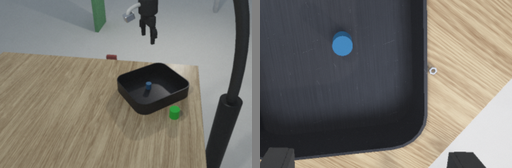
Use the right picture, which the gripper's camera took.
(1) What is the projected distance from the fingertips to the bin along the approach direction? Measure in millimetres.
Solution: 238 mm
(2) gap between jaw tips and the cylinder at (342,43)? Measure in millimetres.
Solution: 215 mm
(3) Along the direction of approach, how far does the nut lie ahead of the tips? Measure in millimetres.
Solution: 249 mm
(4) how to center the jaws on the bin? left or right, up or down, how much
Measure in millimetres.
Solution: 81 mm left, then 30 mm up
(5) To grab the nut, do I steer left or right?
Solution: right
